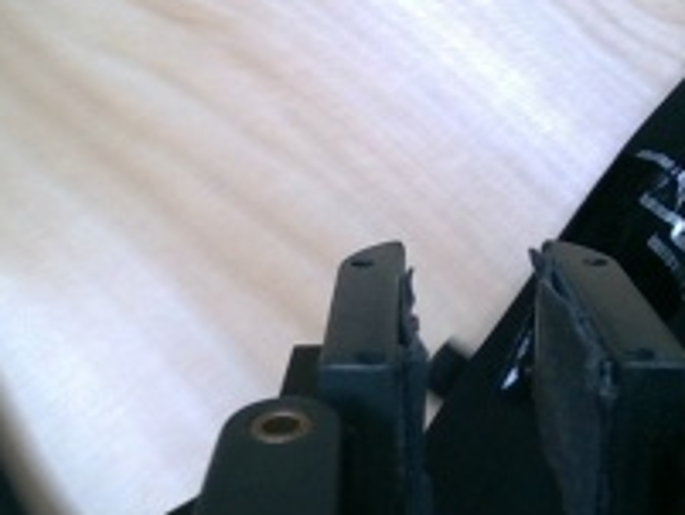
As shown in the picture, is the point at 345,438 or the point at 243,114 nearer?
the point at 345,438

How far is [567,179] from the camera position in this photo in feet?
0.587

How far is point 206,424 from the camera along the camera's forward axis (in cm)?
17.8

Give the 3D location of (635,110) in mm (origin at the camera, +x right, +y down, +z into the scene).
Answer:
(74, -37, 180)

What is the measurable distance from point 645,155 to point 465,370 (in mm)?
66

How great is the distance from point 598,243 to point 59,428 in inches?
5.29

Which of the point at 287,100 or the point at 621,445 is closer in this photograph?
the point at 621,445

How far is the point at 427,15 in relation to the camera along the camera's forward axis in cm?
19.6

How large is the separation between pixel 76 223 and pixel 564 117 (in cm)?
12.7

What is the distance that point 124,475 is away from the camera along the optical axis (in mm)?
178

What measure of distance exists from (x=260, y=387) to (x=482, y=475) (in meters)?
0.056

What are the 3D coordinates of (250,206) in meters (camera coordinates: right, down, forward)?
(-0.023, -0.013, 0.190)

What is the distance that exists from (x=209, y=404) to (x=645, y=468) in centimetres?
12.5

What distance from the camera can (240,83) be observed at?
0.652 ft

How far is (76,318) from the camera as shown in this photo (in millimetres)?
190

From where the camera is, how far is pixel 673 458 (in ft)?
0.230

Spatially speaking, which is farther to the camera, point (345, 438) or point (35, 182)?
point (35, 182)

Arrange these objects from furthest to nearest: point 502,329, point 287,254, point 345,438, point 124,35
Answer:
point 124,35
point 287,254
point 502,329
point 345,438

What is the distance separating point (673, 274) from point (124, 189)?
0.136 metres

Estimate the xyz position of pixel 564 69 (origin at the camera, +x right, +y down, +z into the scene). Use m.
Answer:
(0.057, -0.048, 0.186)

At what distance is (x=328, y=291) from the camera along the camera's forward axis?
0.594ft

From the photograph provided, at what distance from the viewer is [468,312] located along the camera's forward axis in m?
0.175

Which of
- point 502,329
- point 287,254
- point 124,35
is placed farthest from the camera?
point 124,35
